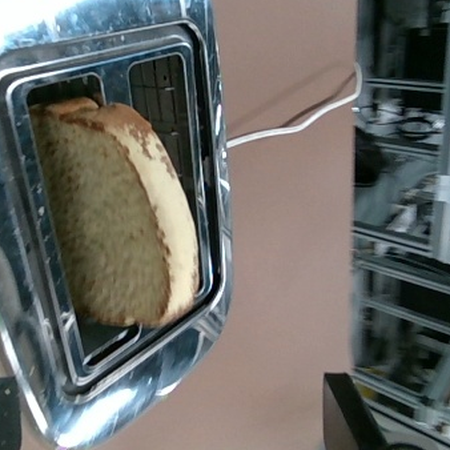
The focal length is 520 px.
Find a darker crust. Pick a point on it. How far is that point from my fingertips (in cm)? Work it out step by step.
Where the fingertips would meet: pixel (173, 384), depth ≈ 16.4 cm
Darker crust: pixel (113, 215), depth ≈ 21.7 cm
Forward = object depth - fingertip depth = 21.7 - 16.4 = 5.3 cm
Right of the fingertips ≈ -2.8 cm
Down from the fingertips ≈ -5.2 cm
Straight-line distance = √(forward² + right² + down²) = √(5.3² + (-2.8)² + (-5.2)²) = 7.9 cm
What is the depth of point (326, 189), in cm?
78.3
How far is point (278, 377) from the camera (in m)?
0.80
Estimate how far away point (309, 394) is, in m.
0.90
